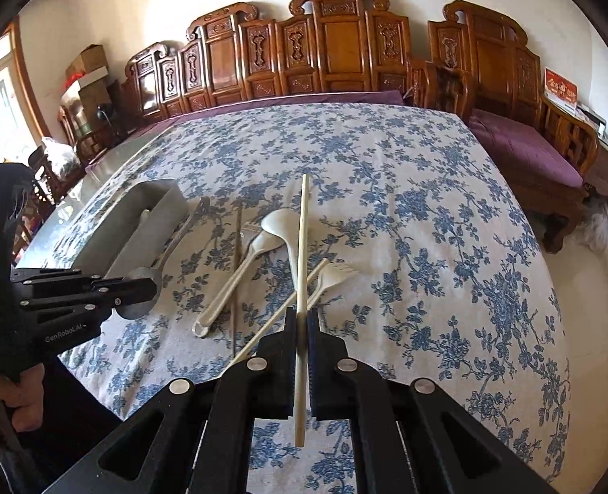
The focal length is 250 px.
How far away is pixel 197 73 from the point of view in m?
1.20

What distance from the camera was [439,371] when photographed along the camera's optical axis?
16.6 cm

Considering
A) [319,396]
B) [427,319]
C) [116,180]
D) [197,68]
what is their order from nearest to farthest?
[319,396] → [427,319] → [116,180] → [197,68]

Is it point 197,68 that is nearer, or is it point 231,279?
point 231,279

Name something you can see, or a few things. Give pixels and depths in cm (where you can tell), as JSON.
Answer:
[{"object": "box", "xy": [141, 224]}, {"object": "white plastic fork", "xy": [335, 273], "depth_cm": 23.5}, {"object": "long pale chopstick", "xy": [301, 289], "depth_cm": 13.1}]

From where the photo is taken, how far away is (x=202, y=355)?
20.5 centimetres

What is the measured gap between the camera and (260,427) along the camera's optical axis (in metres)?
0.16

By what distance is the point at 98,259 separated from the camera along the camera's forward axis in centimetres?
29.5

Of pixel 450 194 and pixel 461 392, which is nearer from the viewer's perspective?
pixel 461 392

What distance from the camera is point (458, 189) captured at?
0.32 metres

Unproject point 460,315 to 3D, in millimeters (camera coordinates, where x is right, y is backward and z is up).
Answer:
(149, -196, -64)

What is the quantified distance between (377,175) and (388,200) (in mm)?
62

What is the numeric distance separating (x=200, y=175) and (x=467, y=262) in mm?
458

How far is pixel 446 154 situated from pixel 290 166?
291 millimetres

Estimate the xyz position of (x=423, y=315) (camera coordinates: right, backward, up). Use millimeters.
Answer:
(110, -204, -62)

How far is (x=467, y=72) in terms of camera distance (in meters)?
0.50

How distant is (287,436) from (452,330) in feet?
0.55

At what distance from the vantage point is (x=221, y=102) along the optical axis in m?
1.29
